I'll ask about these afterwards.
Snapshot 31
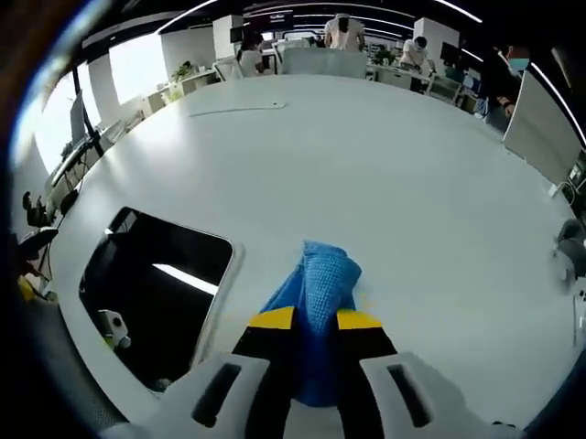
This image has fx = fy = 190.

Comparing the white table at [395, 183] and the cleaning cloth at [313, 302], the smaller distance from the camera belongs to the cleaning cloth.
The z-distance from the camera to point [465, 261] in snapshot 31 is 6 inches.
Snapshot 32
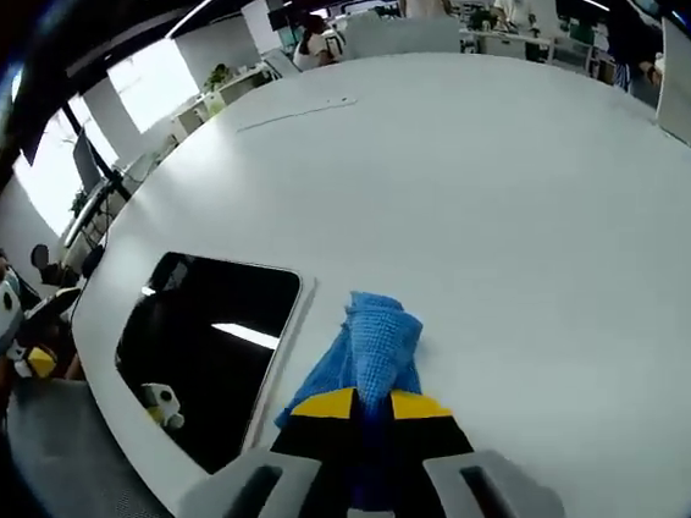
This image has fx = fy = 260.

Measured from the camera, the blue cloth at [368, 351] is 4 inches away.
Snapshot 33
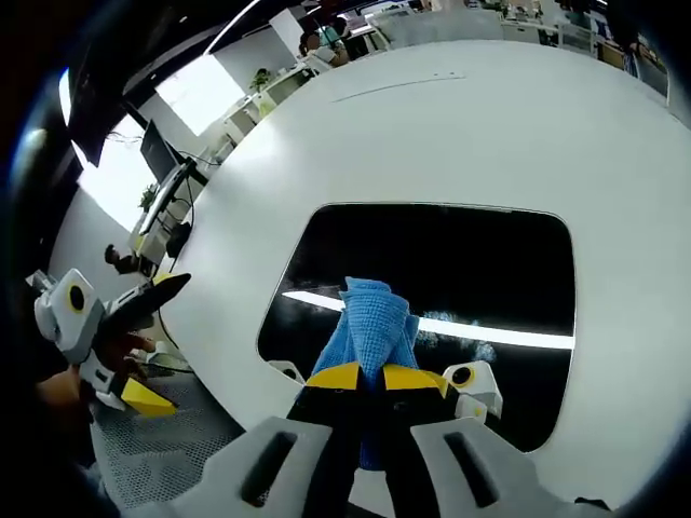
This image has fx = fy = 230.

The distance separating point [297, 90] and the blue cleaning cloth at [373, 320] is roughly 44 inches.
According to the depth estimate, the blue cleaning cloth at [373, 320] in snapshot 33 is 4 inches from the camera.
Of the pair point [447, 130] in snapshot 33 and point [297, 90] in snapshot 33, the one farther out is point [297, 90] in snapshot 33.
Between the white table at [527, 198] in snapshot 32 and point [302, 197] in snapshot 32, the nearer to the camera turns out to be the white table at [527, 198] in snapshot 32.
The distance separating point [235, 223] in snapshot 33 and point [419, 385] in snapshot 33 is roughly 13 inches.
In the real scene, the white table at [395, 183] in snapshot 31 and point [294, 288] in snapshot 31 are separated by 7 inches, point to point.
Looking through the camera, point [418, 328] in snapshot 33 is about 5 inches away.
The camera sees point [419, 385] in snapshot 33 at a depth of 3 inches.
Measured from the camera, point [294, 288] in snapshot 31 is 4 inches away.
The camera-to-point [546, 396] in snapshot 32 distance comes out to 4 inches.
